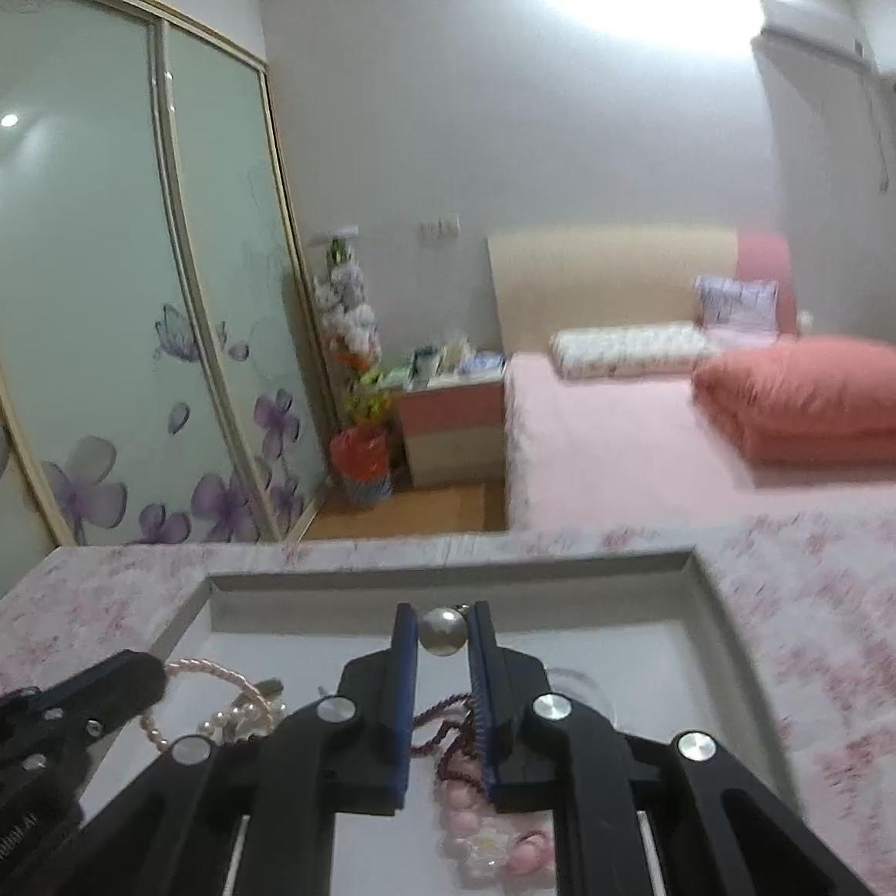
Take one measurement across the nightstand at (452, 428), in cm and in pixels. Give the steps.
Physical size ≈ 46.0 cm
Endpoints: (447, 375), (458, 482)
Size in the image = √((458 − 447)² + (482 − 375)²) = 108 px
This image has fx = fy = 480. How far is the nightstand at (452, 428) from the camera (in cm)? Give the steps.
Depth = focal length × physical size ÷ size in the image = 480 × 46.0 ÷ 108 = 204.4 cm
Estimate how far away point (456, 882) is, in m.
0.141
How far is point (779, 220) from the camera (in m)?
1.532
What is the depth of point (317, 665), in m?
0.263
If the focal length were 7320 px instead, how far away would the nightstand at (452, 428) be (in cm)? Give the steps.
Depth = focal length × physical size ÷ size in the image = 7320 × 46.0 ÷ 108 = 3117.8 cm
